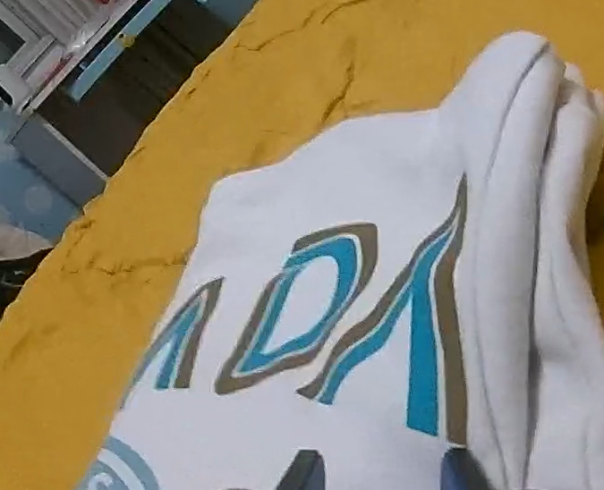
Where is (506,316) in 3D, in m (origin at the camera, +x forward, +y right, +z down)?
(0.158, 0.050, 0.017)

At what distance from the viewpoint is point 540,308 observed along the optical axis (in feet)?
0.525

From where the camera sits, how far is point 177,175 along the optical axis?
0.587 meters

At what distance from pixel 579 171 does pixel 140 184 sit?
1.777ft

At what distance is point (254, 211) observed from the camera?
341 mm

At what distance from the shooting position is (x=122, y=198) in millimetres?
680

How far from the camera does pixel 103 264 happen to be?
1.865ft

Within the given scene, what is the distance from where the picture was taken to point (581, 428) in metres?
0.137

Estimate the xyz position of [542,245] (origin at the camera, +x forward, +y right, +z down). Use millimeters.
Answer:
(167, 62, -1)

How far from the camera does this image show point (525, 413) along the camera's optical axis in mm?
144

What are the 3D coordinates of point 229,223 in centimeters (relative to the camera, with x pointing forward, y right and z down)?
(35.5, -3.8, -1.2)

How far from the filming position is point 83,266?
607mm

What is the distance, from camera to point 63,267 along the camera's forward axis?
0.666 metres
